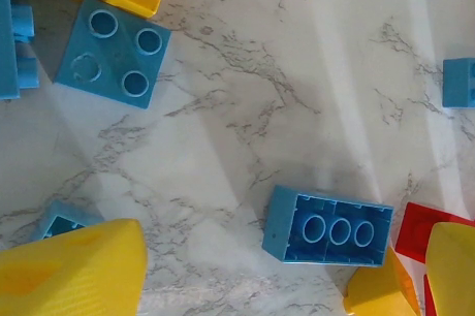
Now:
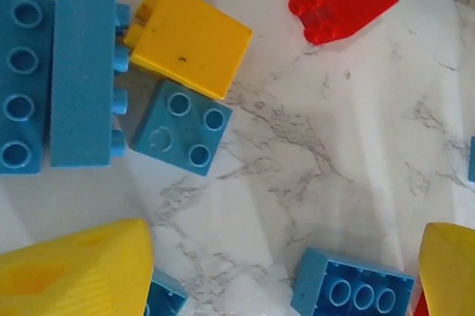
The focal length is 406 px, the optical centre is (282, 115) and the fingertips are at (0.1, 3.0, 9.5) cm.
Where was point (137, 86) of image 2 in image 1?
[56, 13]
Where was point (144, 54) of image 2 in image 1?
out of view
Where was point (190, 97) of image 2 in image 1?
[116, 15]
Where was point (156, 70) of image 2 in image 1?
out of view
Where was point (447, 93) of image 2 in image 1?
[415, 13]
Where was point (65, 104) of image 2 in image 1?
out of view
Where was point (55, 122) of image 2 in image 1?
out of view
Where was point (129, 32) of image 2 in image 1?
out of view
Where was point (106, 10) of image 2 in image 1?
out of view
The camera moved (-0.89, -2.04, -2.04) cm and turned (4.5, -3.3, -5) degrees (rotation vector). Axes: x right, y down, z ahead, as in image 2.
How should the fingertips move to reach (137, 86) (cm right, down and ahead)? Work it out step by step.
In image 1: (56, 13)
Lens distortion: small
With the camera's turn undone = (56, 13) rotated by (-4.5, 3.3, 5) degrees = (97, 31)
Shift in y = 31 − 86 = -55 px
Pixels from centre = 31 − 115 = -84 px
Depth = (focal length × move down − pixels from centre × move ahead) ÷ shift = (406 × (-2.04) − (-84) × (-2.04)) ÷ (-55) = (-828.24 − 171.36) ÷ (-55) = -999.6 ÷ (-55) = 18.2 cm
Right of the camera = (x − centre x) × depth ÷ focal length = (137 − 282) × 18.2 ÷ 406 = -6.5 cm
Down from the camera = (y − centre y) × depth ÷ focal length = (86 − 115) × 18.2 ÷ 406 = -1.3 cm
From the fingertips = (right, down, depth) − fingertips = (-6.5, -1.3, 18.2) − (0.1, 3.0, 9.5) = (-6.6, -4.3, 8.7) cm
Is that point where the fingertips would close? no
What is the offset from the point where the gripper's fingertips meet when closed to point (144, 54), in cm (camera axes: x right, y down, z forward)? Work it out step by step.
In image 1: out of view, so can't triangulate
Estimated depth ≈ 14.8 cm
Right of the camera = (x − centre x) × depth ÷ focal length = (144 − 282) × 14.8 ÷ 406 = -5.0 cm
Down from the camera = (y − centre y) × depth ÷ focal length = (54 − 115) × 14.8 ÷ 406 = -2.2 cm
From the fingertips = (right, down, depth) − fingertips = (-5.0, -2.2, 14.8) − (0.1, 3.0, 9.5) = (-5.1, -5.2, 5.3) cm
Is that point where the fingertips would close? no
